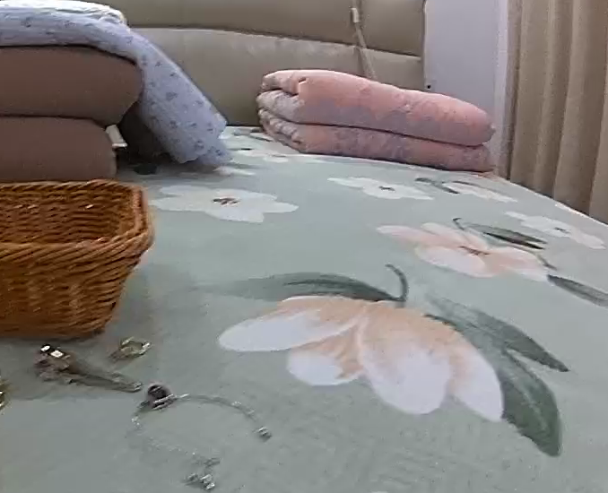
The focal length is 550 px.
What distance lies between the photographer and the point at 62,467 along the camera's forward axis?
190 mm

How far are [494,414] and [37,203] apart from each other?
0.367m

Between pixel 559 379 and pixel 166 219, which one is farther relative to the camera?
pixel 166 219

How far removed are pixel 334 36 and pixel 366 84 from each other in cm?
61.4

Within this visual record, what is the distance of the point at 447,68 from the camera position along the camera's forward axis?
229.6cm

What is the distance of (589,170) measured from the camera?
1.824 m

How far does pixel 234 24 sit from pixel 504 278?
5.115 feet

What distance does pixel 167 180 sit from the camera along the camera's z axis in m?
0.821

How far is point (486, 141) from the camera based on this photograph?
1545 millimetres

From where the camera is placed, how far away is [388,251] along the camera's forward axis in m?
0.568

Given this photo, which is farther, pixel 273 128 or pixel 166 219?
pixel 273 128

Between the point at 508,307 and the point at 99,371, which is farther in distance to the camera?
the point at 508,307

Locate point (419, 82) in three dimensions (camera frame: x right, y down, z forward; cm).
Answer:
(47.9, -64.8, 209.0)

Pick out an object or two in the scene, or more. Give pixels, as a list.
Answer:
- thin chain (194,421)

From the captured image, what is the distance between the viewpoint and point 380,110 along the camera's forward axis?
143.2 centimetres

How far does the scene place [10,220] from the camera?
0.399 m

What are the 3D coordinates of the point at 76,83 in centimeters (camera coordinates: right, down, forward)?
(-31.6, -25.1, 74.0)

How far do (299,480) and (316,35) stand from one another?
1923mm
